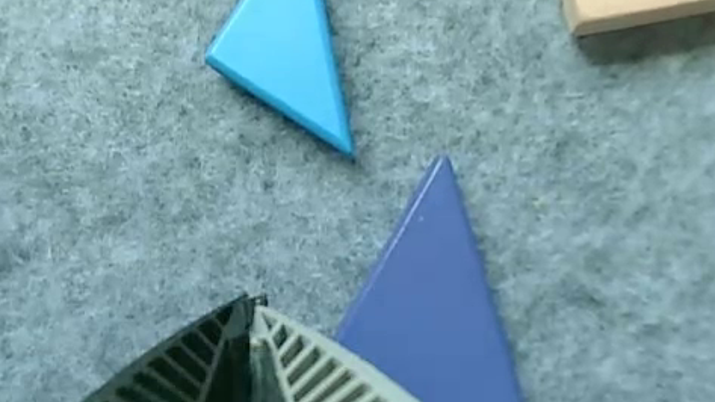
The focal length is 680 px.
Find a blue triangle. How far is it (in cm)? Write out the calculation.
Pixel: (271, 50)
Opposite edges: (205, 58), (328, 33)
Size in the image = sqrt((328 - 205)**2 + (58 - 33)**2) = 126 px
True size ~ 2.4 cm
Distance = focal length * true size / size in the image = 680 * 2.4 / 126 = 13.0 cm
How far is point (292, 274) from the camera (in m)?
0.135
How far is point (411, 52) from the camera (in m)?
0.132
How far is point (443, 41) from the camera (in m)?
0.131
